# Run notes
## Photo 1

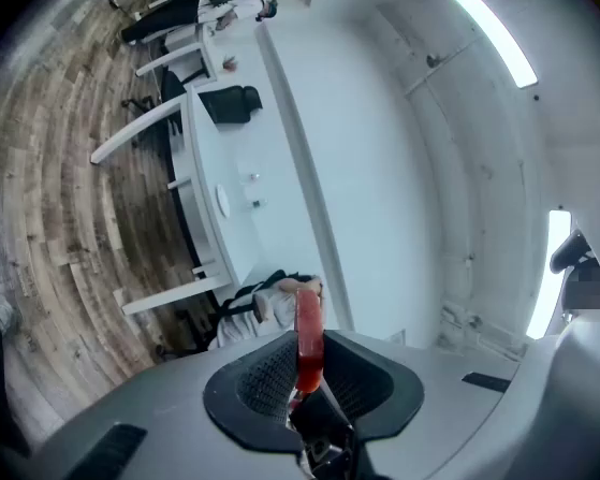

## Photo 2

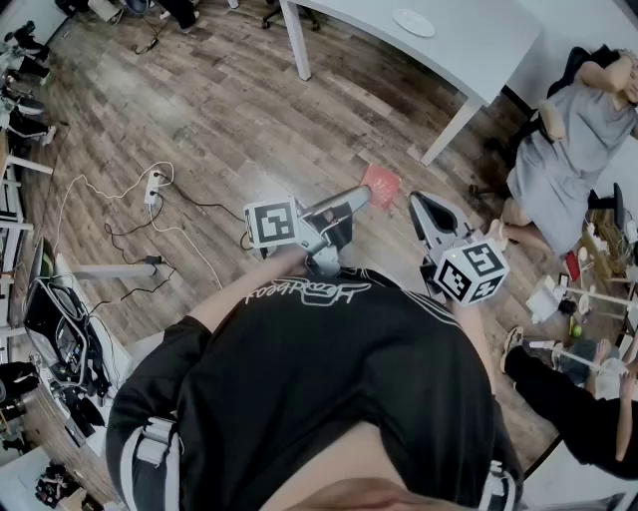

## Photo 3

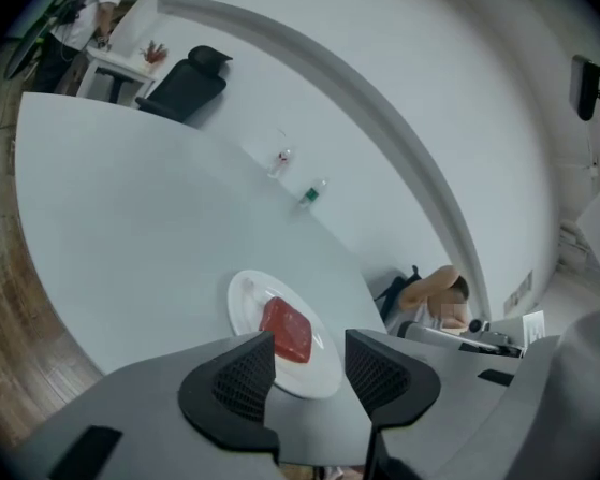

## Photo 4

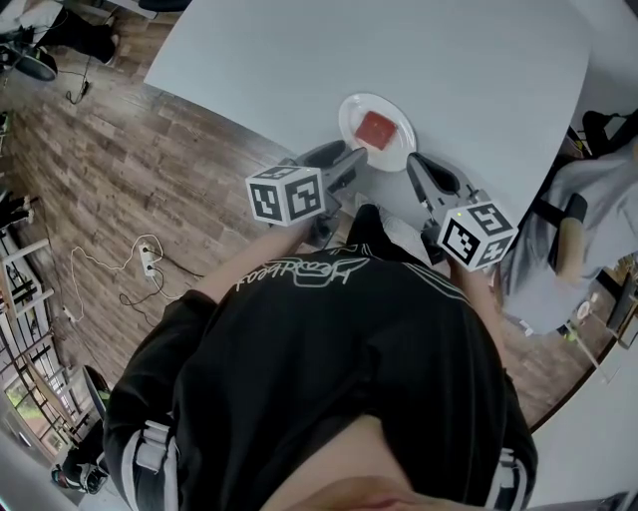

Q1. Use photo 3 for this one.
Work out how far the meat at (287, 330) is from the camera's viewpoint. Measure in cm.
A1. Roughly 16 cm from the viewpoint.

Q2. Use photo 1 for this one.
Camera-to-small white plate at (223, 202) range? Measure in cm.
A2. Somewhere near 77 cm.

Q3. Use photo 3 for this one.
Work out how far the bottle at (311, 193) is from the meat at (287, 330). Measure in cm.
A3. Around 84 cm.

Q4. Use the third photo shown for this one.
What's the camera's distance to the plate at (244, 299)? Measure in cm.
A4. I'd estimate 16 cm.

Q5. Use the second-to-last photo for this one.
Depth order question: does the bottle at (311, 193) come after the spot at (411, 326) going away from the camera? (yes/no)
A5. yes

